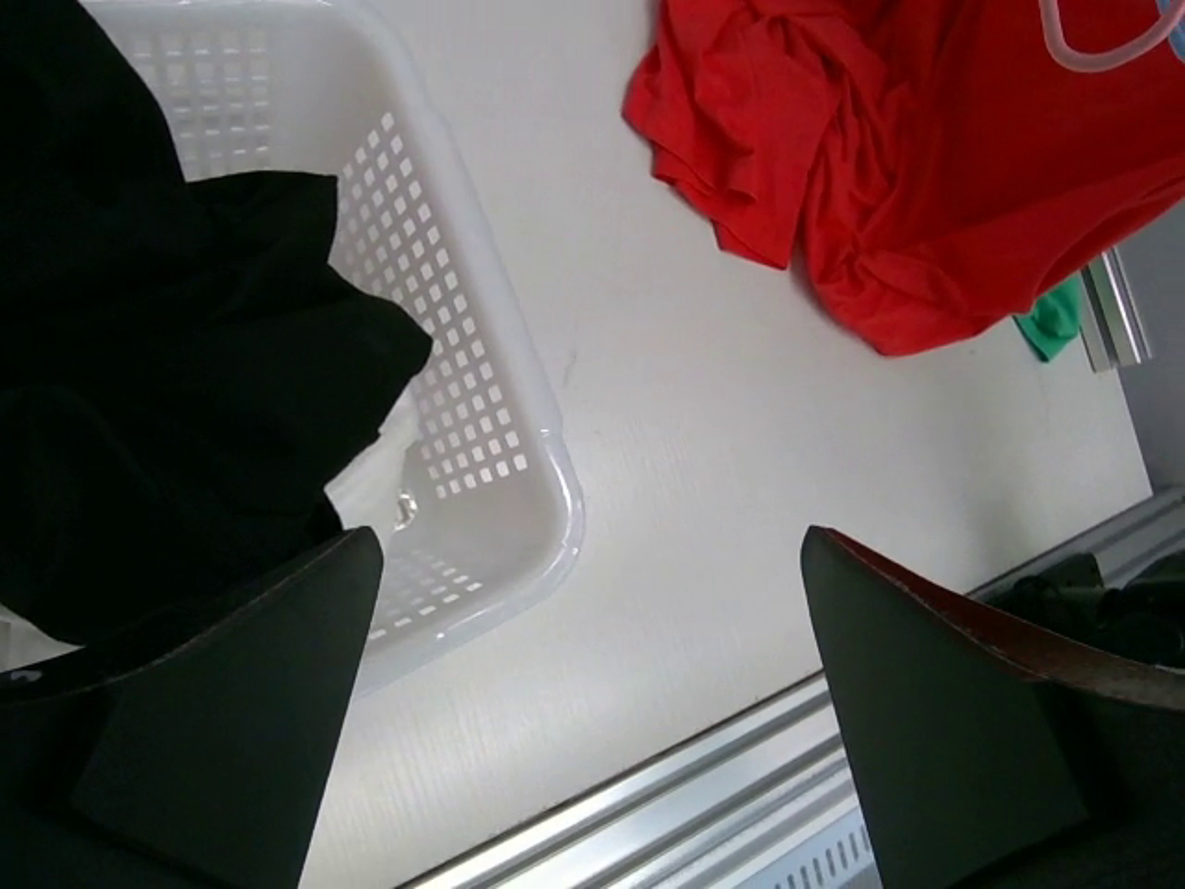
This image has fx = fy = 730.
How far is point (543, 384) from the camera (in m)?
0.30
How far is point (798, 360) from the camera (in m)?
0.52
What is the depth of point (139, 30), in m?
0.26
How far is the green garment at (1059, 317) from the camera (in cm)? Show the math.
Real size ~ 5.6 cm
Opposite edges: (1029, 341), (1080, 302)
Size in the image = sqrt((1080 - 1029)**2 + (341 - 302)**2) = 64 px
Depth = focal length * real size / size in the image = 730 * 5.6 / 64 = 63.9 cm
